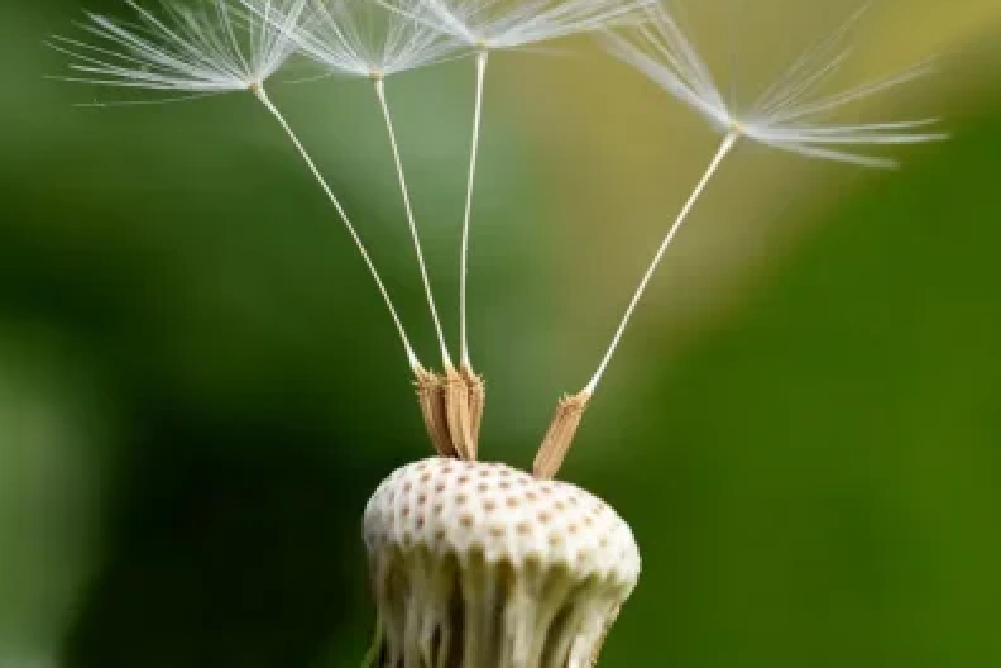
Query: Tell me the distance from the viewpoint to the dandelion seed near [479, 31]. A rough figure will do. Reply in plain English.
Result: Seen from the camera, the dandelion seed near [479, 31] lies at a depth of 7 cm.
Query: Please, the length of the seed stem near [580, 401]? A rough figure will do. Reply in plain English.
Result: Lengthwise, the seed stem near [580, 401] comes in at around 1 cm.
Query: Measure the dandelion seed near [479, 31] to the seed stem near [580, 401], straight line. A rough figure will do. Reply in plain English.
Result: The direct distance between the dandelion seed near [479, 31] and the seed stem near [580, 401] works out to 1 cm.
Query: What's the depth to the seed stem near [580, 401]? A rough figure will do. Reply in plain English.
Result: From the lens, the seed stem near [580, 401] is about 6 cm away.
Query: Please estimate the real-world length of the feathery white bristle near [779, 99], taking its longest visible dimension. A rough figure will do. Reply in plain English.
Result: From one end to the other, the feathery white bristle near [779, 99] is roughly 1 cm.
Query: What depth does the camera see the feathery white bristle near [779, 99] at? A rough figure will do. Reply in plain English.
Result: The feathery white bristle near [779, 99] lies at roughly 7 cm from the camera.
